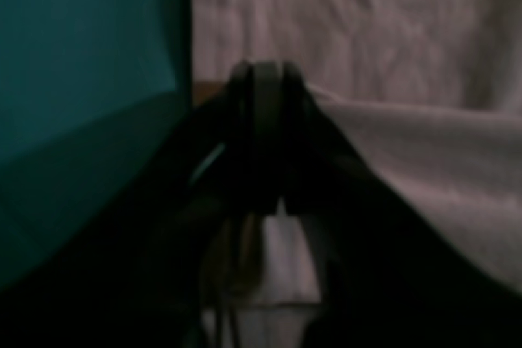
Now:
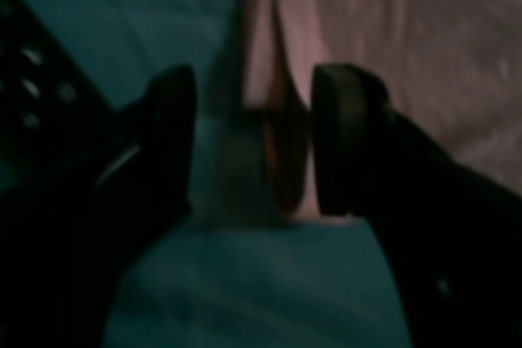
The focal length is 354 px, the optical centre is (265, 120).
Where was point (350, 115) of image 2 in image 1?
moved
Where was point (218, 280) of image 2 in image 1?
out of view
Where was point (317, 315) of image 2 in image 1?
out of view
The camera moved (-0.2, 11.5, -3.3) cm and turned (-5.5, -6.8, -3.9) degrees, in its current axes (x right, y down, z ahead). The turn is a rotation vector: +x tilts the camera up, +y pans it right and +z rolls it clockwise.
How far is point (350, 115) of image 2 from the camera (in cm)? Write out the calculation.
In image 1: it moved, so can't triangulate
Depth ≈ 8.0 cm
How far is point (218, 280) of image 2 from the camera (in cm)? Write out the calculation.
In image 1: out of view, so can't triangulate
Depth ≈ 15.3 cm
